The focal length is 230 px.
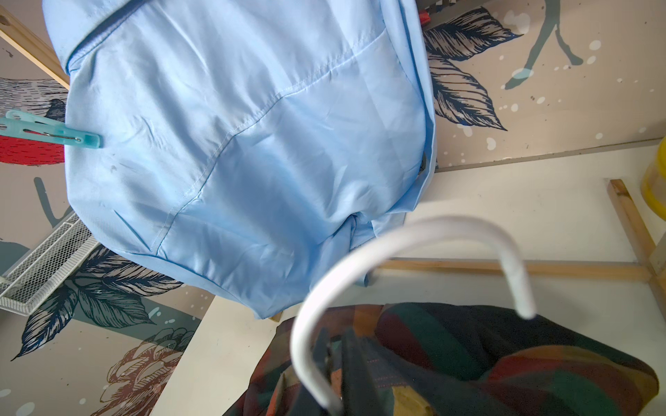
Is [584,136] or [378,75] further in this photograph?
[584,136]

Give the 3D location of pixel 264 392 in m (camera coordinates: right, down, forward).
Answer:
(-0.077, 0.192, 0.257)

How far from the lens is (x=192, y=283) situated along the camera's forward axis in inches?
11.92

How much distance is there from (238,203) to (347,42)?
20.9cm

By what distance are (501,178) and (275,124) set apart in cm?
45.3

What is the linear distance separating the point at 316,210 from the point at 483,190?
344 mm

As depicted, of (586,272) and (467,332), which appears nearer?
(467,332)

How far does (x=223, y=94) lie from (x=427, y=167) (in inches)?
10.79

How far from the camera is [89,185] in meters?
0.223

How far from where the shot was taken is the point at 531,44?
37.9 cm

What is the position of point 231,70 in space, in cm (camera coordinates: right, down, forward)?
(-9.7, -11.9, 22.0)

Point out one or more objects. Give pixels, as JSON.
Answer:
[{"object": "hook", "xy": [414, 231]}]

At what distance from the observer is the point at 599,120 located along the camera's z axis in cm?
41.2

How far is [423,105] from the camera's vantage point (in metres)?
0.296

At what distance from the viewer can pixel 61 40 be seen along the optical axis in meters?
0.177

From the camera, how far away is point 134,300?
0.601m

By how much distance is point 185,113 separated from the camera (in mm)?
223

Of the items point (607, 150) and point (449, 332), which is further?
point (607, 150)
